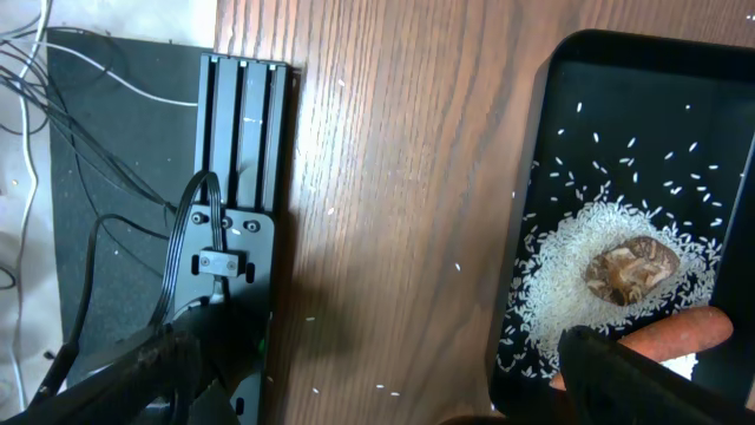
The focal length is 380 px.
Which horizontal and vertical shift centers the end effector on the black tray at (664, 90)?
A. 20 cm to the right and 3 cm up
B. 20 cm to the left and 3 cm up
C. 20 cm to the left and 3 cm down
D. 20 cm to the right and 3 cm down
A
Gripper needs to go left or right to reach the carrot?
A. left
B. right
B
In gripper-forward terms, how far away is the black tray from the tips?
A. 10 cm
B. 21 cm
B
